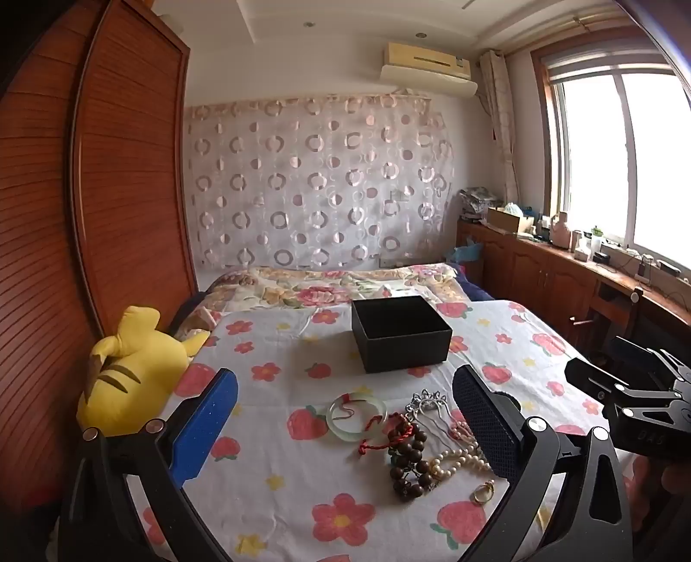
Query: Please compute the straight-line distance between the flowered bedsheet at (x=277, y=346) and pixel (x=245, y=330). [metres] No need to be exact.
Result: 0.09
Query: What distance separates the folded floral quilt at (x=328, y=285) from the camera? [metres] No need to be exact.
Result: 1.41
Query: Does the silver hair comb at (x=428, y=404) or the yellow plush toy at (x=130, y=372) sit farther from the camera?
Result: yellow plush toy
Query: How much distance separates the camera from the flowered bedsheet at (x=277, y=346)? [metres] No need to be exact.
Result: 0.43
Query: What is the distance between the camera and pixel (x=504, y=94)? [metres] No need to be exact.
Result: 1.48
